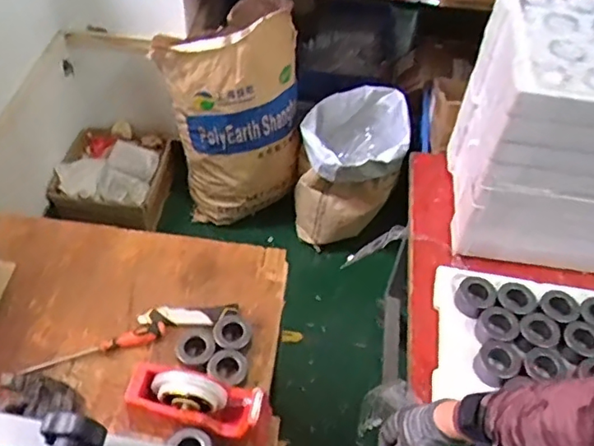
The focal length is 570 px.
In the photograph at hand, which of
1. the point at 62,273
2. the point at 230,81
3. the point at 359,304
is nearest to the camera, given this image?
the point at 62,273

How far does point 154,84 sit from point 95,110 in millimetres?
215

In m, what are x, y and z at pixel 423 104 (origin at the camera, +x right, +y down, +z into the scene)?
(0.402, -0.376, 1.829)

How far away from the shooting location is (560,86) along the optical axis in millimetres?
760

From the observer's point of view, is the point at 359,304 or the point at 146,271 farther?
the point at 359,304

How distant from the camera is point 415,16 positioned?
7.316 ft

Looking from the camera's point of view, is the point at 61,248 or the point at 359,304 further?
the point at 359,304

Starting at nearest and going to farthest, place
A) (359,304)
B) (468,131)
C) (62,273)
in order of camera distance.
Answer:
1. (62,273)
2. (468,131)
3. (359,304)

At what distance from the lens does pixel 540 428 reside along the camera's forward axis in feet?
1.648

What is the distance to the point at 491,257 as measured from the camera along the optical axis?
1014mm

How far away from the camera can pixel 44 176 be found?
1.690 metres

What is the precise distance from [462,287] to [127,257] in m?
0.576

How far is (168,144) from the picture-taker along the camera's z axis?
1835mm

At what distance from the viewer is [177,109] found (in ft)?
5.280

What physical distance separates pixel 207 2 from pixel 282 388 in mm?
1071

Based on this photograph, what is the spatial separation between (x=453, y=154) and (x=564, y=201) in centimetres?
29.6

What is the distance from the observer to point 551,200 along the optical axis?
0.897 meters

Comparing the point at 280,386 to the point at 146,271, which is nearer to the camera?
the point at 146,271

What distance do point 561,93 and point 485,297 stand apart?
34.3 centimetres

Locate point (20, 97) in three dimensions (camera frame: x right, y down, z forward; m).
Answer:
(-0.760, -0.344, 1.576)

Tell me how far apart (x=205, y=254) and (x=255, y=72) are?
667mm

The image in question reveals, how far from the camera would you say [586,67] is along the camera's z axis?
76.7 centimetres

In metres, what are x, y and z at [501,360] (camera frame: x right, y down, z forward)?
(0.309, 0.208, 0.868)
